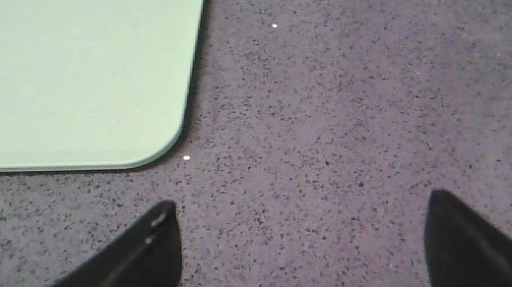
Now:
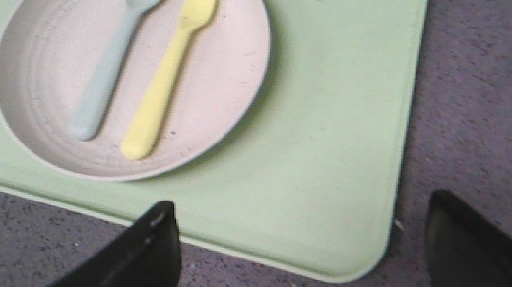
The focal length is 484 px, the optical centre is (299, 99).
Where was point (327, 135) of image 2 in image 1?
[129, 70]
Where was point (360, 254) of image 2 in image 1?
[161, 142]
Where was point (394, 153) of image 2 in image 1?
[187, 67]
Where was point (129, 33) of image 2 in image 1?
out of view
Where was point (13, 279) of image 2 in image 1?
out of view
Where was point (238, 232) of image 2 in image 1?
[42, 156]
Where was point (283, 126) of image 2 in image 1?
[86, 72]
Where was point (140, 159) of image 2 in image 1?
out of view
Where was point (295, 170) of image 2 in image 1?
[99, 100]
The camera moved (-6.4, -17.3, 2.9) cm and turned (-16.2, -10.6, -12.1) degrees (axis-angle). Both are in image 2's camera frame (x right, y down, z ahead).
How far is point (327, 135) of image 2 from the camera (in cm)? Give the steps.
Same point in image 1: (129, 70)
Lens distortion: small
Corrected for the turn = (129, 70) rotated by (16.2, 10.6, 12.1) degrees = (241, -96)
Shift in y = -96 − 135 = -231 px
Pixels from centre = -96 − 99 = -195 px
Depth = (focal length × move down − pixels from centre × move ahead) ÷ shift = (484 × (-17.3) − (-195) × 2.9) ÷ (-231) = (-8373.2 − (-565.5)) ÷ (-231) = -7807.7 ÷ (-231) = 33.8 cm
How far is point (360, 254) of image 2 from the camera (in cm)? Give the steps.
Same point in image 1: (161, 142)
Lens distortion: small
Corrected for the turn = (161, 142) rotated by (16.2, 10.6, 12.1) degrees = (261, -15)
Shift in y = -15 − 254 = -269 px
Pixels from centre = -15 − 99 = -114 px
Depth = (focal length × move down − pixels from centre × move ahead) ÷ shift = (484 × (-17.3) − (-114) × 2.9) ÷ (-269) = (-8373.2 − (-330.6)) ÷ (-269) = -8042.6 ÷ (-269) = 29.9 cm
